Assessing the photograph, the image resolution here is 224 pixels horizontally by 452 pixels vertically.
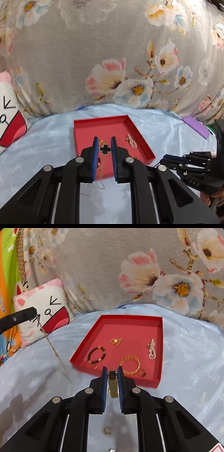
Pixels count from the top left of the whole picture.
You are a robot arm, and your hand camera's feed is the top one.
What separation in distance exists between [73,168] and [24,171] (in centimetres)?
34.0

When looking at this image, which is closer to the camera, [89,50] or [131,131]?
[89,50]

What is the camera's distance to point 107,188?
249 mm

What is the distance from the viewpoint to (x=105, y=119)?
1.508 feet

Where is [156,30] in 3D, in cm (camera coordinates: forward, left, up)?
(33.3, -20.5, 35.7)

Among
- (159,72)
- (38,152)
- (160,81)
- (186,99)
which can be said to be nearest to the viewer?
(38,152)

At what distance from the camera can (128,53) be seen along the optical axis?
0.393 m

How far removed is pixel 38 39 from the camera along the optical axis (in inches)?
10.43

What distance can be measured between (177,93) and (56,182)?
0.723m

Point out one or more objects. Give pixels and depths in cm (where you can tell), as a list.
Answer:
- gold chain necklace [104, 149]
- pale blue palm-print sheet [44, 146]: 33.1 cm
- square red cardboard tray [139, 136]: 40.8 cm

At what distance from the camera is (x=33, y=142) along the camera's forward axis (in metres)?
0.324

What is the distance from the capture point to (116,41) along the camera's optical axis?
1.148 feet

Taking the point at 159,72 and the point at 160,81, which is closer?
the point at 159,72

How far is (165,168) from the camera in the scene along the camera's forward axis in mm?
66

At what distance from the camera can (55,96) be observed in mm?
445

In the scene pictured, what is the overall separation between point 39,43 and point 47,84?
0.626 ft

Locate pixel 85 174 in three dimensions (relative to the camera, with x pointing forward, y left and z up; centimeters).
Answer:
(6.6, 1.8, -4.6)

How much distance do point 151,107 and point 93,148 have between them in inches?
23.88
